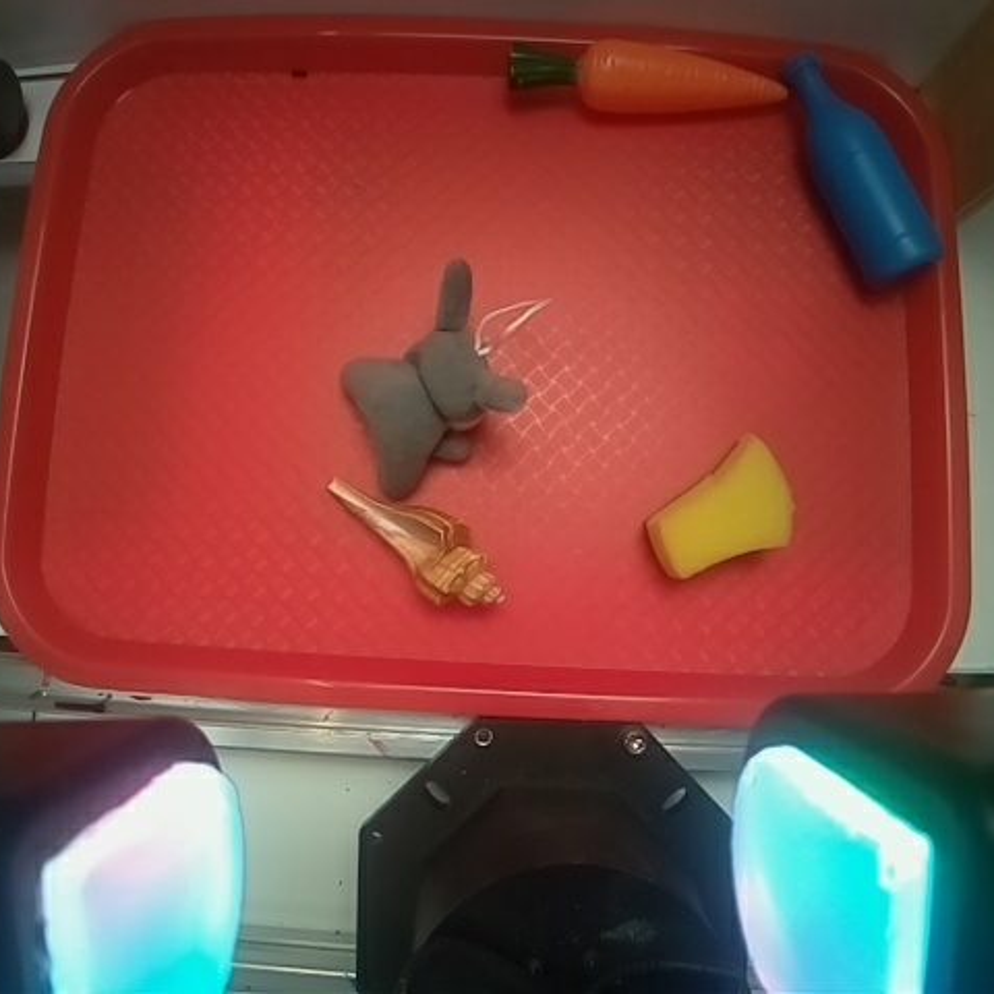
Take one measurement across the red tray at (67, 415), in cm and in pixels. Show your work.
Actual size ≈ 41.7 cm
Edges: (12, 351), (962, 387)
Size in pixels = √((962 − 12)² + (387 − 351)²) = 951 px
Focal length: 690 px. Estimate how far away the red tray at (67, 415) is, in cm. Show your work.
Distance from the camera = focal length × actual size ÷ size in pixels = 690 × 41.7 ÷ 951 = 30.3 cm
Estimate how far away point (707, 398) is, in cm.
30.4
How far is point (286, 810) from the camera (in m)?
0.279
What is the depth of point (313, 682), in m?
0.271
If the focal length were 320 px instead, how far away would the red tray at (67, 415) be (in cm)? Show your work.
Distance from the camera = focal length × actual size ÷ size in pixels = 320 × 41.7 ÷ 951 = 14.0 cm
